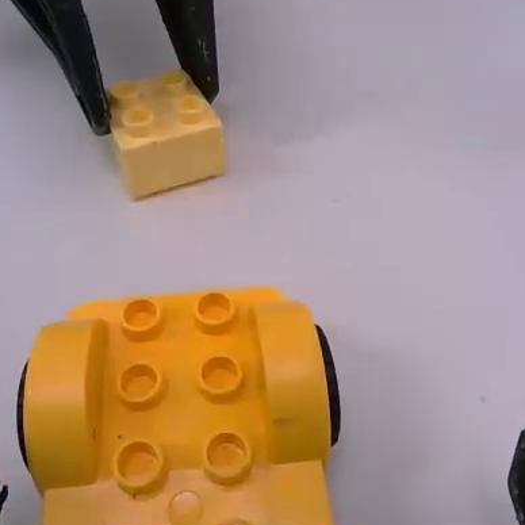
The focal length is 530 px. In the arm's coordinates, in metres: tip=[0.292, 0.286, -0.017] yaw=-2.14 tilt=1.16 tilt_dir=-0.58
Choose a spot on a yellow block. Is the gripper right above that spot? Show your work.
Yellow block: at (165, 130)
Spot straight below the gripper: (254, 465)
Gap right in the image ≈ -0.026 m
Gap up in the image ≈ 0.101 m
Image right, in the arm's axes = (cos(yaw), sin(yaw)) = (cos(-2.14), sin(-2.14)) = (-0.539, -0.842)
Image up, in the arm's axes = (-sin(yaw), cos(yaw)) = (0.842, -0.539)
Move = gap right · image right + gap up · image up = -0.026 · (-0.539, -0.842) + 0.101 · (0.842, -0.539) = (0.099, -0.033) m
New position = tip + move = (0.292, 0.286) + (0.099, -0.033) = (0.391, 0.253) m
Length of the move = √(0.099² + (-0.033)²) = 0.104 m
Lined up (within 0.02 m)? 0.104 ≥ 0.02, so no
